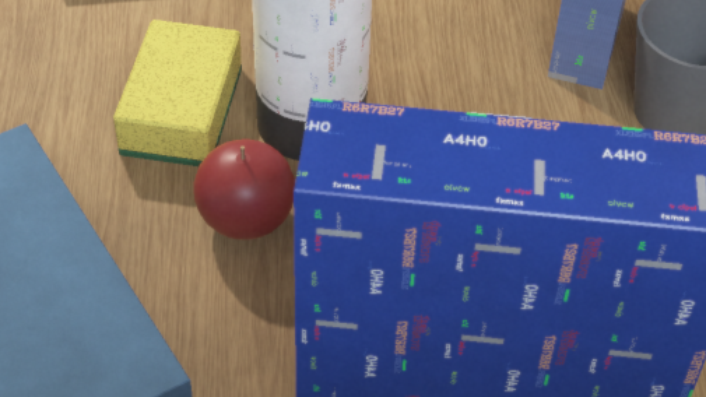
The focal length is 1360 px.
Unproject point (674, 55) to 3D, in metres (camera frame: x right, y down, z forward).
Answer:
(0.227, -0.101, 0.959)

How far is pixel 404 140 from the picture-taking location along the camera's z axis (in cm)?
55.0

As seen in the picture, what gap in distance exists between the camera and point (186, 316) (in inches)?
33.02

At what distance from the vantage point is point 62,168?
913 mm

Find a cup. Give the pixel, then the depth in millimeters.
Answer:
[692, 39], 949 millimeters

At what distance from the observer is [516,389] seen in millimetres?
621

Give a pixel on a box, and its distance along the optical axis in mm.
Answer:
(503, 297), 570 mm

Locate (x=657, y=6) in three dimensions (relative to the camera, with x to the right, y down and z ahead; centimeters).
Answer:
(20.8, -13.1, 92.4)

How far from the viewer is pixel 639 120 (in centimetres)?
95.2

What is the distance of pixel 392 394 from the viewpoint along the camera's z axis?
636 millimetres

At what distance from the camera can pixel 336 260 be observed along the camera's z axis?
0.563 meters

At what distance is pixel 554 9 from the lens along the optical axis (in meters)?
1.029
